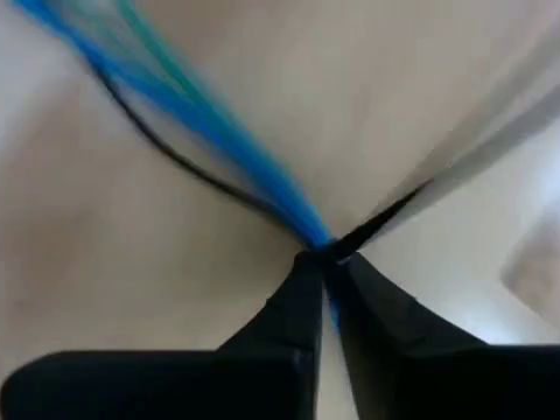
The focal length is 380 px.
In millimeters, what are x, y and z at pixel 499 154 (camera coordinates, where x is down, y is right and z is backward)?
(-17, 66, -109)

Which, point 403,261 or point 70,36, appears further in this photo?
point 403,261

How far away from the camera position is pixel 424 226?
108mm

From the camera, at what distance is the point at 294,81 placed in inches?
3.80

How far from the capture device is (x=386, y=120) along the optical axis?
10.2 centimetres

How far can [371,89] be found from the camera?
0.100m

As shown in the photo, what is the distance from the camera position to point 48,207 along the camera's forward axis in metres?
0.088

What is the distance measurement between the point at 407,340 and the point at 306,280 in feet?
0.096

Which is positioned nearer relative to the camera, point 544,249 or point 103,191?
point 103,191

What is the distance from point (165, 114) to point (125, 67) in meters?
0.014

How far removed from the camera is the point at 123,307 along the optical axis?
0.307 ft

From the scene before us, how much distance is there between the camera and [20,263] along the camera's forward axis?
0.089 metres

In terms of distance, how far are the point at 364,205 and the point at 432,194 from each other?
2.1 cm

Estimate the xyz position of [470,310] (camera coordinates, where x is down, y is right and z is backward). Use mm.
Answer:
(32, 60, -114)

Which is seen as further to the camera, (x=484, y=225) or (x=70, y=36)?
(x=484, y=225)

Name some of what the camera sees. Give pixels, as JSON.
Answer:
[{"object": "cables", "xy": [254, 160]}]

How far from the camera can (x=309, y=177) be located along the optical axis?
0.329 feet
